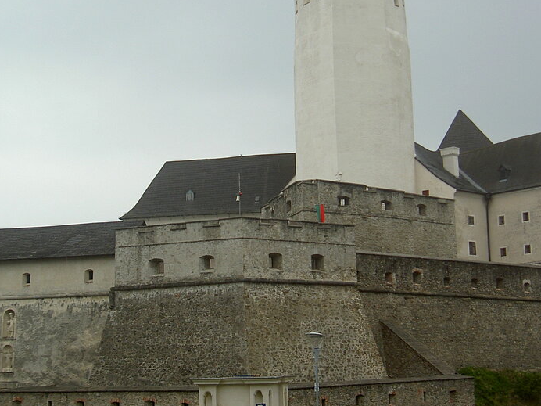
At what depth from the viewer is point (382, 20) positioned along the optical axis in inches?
1782

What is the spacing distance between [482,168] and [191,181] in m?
15.4

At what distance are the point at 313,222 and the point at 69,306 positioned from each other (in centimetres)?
1328

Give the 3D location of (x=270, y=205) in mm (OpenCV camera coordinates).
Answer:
(-19, 110, 43752)

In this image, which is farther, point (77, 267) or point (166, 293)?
point (77, 267)

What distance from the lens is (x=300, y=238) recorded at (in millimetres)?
35853

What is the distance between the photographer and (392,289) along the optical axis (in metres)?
38.3

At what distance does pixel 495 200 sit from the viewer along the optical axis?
47.3 meters

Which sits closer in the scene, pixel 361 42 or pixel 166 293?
pixel 166 293

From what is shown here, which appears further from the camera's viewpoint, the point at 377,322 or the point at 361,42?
the point at 361,42

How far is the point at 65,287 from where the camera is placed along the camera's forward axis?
43239mm

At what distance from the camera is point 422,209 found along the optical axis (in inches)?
1696

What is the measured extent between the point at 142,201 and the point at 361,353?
16778mm

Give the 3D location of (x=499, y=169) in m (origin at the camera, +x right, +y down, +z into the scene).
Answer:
(11.77, -1.73, 48.25)

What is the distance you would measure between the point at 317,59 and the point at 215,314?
52.9 ft

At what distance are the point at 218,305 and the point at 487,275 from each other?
13.6 meters

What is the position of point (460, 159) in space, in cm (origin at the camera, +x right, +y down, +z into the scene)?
(1050, -243, 5190)

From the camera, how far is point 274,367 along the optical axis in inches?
1304

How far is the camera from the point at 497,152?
49788 millimetres

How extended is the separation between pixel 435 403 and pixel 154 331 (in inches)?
413

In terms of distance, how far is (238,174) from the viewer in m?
48.1
